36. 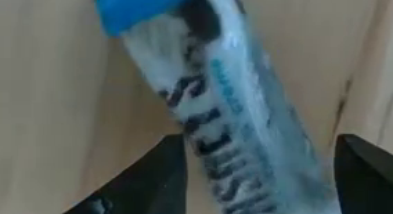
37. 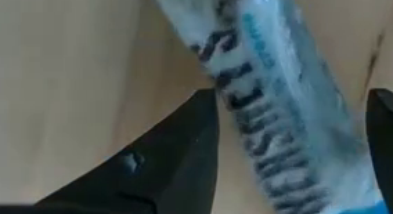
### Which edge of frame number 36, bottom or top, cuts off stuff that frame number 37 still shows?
Bottom.

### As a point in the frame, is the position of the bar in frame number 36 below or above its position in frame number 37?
Below.

